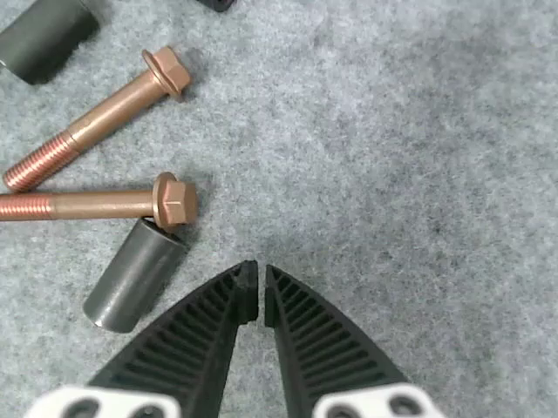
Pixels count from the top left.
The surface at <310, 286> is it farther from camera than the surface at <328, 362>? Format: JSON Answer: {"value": true}
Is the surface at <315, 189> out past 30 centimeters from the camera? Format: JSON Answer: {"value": false}
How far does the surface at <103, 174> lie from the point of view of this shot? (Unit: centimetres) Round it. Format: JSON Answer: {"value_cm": 14}
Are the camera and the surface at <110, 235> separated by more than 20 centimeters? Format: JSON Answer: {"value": false}
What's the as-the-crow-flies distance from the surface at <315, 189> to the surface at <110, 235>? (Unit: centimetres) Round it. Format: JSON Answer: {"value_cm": 8}
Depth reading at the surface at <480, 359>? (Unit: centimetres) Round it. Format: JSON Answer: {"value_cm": 13}
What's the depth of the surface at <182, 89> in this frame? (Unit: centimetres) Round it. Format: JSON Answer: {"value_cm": 15}
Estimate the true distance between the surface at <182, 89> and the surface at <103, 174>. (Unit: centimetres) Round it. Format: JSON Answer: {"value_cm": 4}
